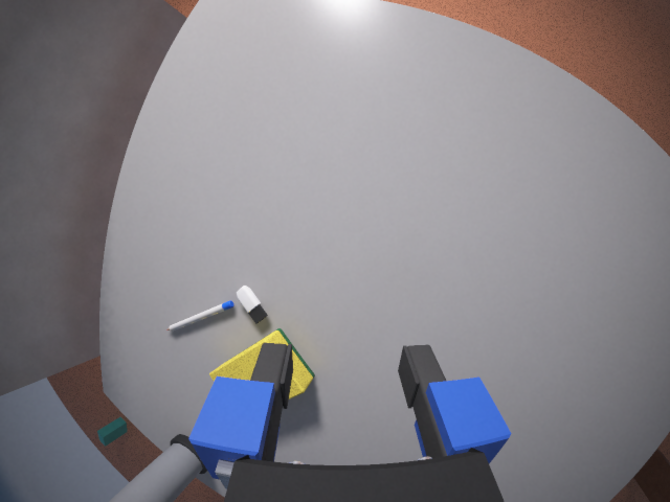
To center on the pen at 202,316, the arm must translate left.
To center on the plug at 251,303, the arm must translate left.
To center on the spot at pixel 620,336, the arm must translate right.
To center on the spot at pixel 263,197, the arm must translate left.
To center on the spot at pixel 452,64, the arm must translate right.
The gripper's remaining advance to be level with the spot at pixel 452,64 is 0.184 metres.
